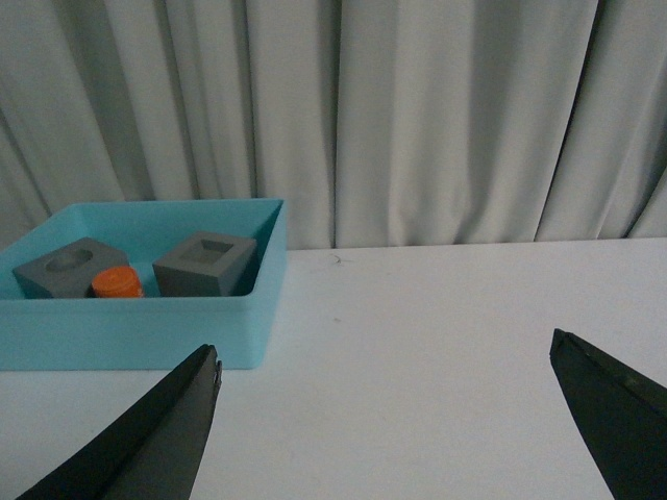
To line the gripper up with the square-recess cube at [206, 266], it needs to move 15.5 cm left.
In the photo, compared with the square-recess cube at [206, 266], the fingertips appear lower.
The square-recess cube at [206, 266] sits 47.6 cm from the camera.
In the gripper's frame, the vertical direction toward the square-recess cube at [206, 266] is down.
